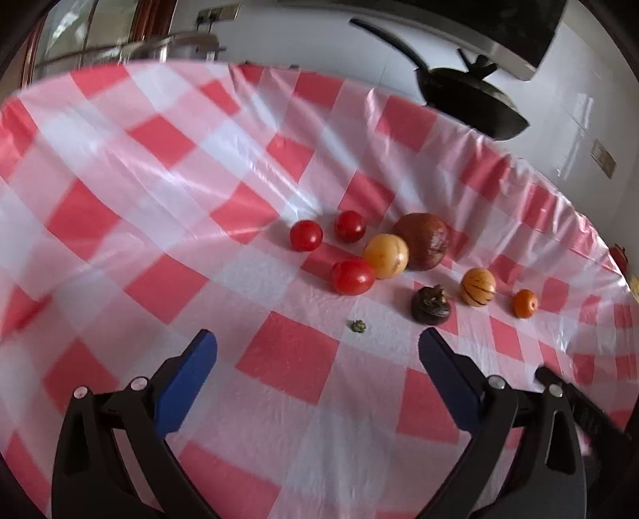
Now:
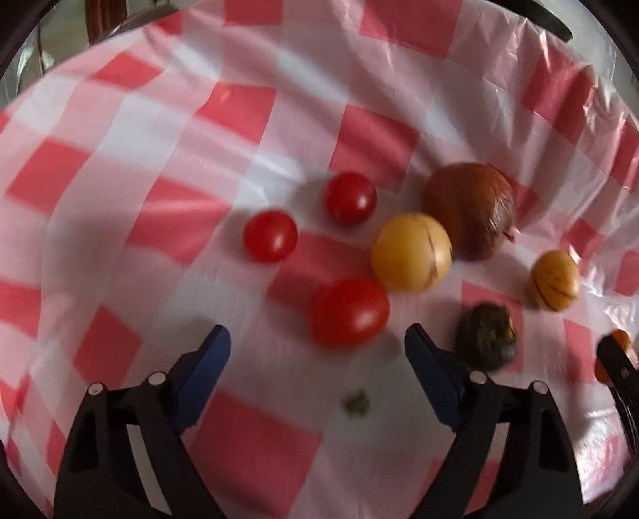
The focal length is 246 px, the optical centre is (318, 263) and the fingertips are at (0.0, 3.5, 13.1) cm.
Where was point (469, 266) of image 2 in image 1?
[419, 273]
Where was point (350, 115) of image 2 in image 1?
[357, 178]
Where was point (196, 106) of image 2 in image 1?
[262, 143]
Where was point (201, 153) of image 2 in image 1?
[265, 176]
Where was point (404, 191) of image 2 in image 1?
[381, 228]
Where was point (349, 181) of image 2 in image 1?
[351, 215]
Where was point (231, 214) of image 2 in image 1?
[275, 221]
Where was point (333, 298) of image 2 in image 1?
[345, 265]
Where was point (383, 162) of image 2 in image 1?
[371, 209]
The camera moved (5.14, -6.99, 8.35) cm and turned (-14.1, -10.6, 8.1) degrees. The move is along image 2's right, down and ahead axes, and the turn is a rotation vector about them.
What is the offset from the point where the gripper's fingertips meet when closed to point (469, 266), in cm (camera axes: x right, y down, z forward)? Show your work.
In image 1: (419, 273)
Lens distortion: large, but it mostly cancels out here
Corrected for the turn = (419, 273) rotated by (14.1, 10.6, -8.1) degrees = (477, 190)
Parallax in y = 190 - 266 = -76 px
Pixels from centre = 190 - 263 = -73 px
Depth = (focal length * move down - pixels from centre * move ahead) / parallax = (246 * (-6.99) - (-73) * 8.35) / (-76) = (-1719.54 - (-609.55)) / (-76) = -1109.99 / (-76) = 14.6 cm
Right of the camera ≈ 10.4 cm
Down from the camera ≈ 0.2 cm
Offset = (right, down, depth) - fingertips = (10.4, 0.2, 14.6) - (0.0, 3.5, 13.1) = (10.4, -3.3, 1.5) cm
Between the fingers? no
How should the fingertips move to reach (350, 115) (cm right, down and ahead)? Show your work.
In image 1: (357, 178)
Lens distortion: too large to triangulate
Estimated depth ≈ 15.0 cm
Right of the camera ≈ 2.3 cm
Down from the camera ≈ -10.4 cm
Offset = (right, down, depth) - fingertips = (2.3, -10.4, 15.0) - (0.0, 3.5, 13.1) = (2.3, -13.9, 1.9) cm
Between the fingers? no
